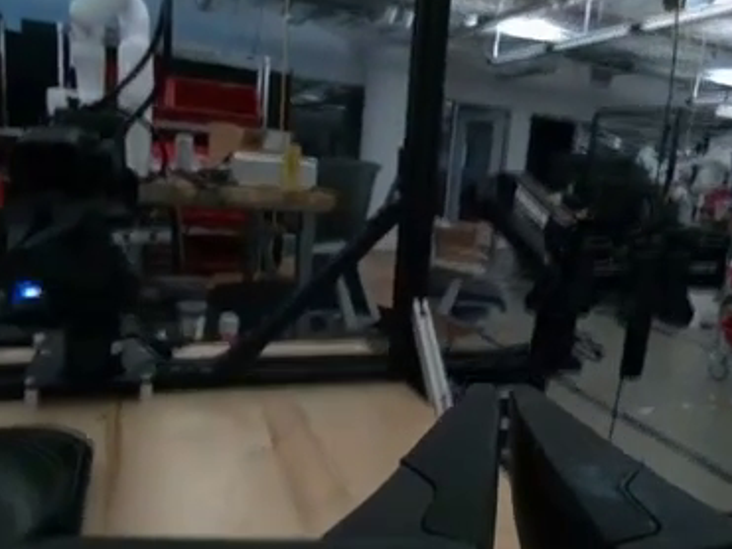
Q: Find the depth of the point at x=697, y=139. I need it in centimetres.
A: About 499.9 centimetres.
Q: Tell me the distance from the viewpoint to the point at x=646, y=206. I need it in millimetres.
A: About 817 millimetres.
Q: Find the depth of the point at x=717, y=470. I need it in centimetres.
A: About 257.1 centimetres.
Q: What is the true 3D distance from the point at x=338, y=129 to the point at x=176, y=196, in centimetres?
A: About 327.1 centimetres.
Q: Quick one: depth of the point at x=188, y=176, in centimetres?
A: About 247.7 centimetres.
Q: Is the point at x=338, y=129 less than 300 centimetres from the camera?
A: No.
